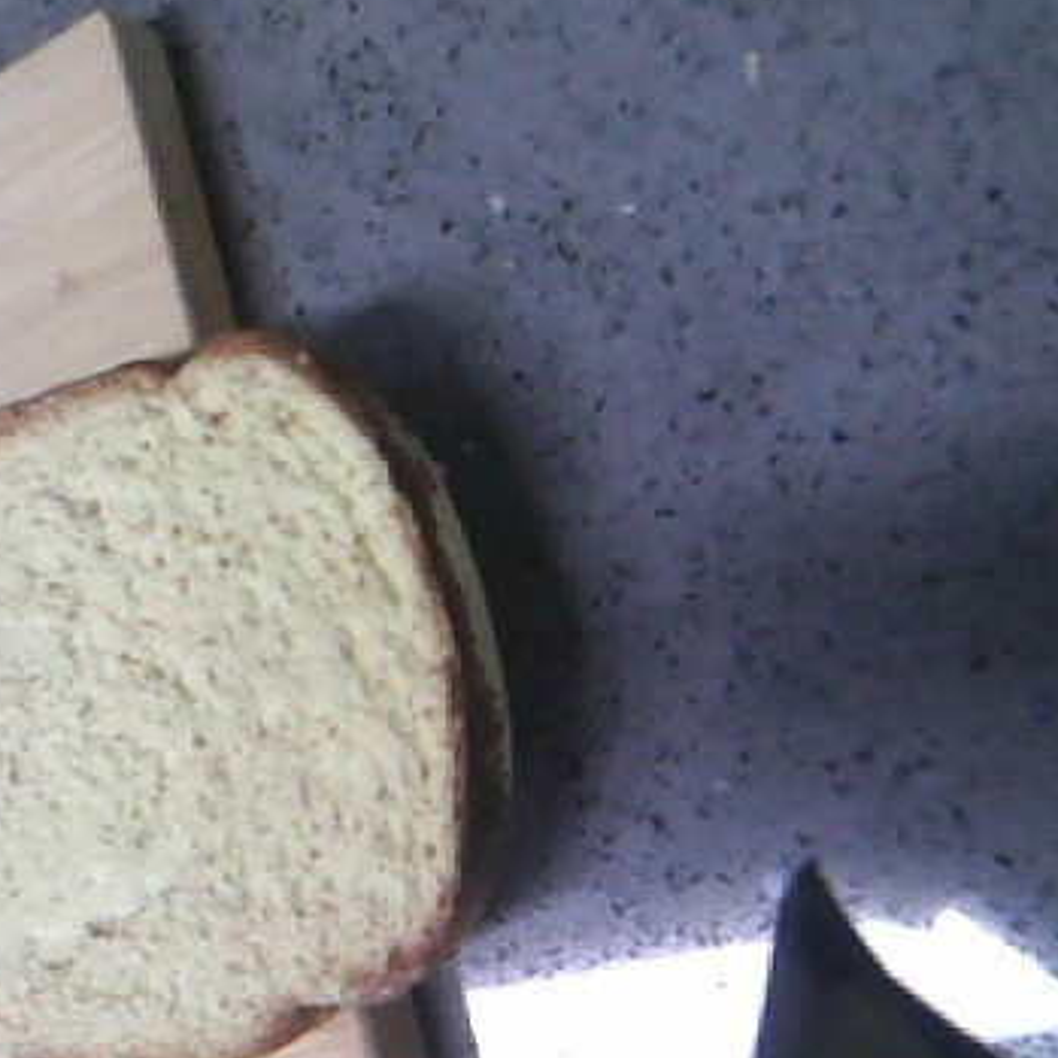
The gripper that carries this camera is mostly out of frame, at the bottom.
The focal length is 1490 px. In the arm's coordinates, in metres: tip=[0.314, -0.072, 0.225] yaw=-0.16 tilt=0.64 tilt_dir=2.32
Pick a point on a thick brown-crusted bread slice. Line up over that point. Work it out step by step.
Thick brown-crusted bread slice: at (131, 713)
Going straight down, the gripper lands at: (783, 866)
Gap right in the image ≈ -0.092 m
Gap up in the image ≈ 0.024 m
Image right, in the arm's axes = (cos(yaw), sin(yaw)) = (cos(-0.16), sin(-0.16)) = (0.987, -0.159)
Image up, in the arm's axes = (-sin(yaw), cos(yaw)) = (0.159, 0.987)
Move = gap right × image right + gap up × image up = -0.092 × (0.987, -0.159) + 0.024 × (0.159, 0.987) = (-0.087, 0.038) m
Goal = tip + move = (0.314, -0.072) + (-0.087, 0.038) = (0.227, -0.034) m
Distance to move = √((-0.087)² + 0.038²) = 0.095 m
Lined up already (within 0.02 m)? 0.095 ≥ 0.02, so no
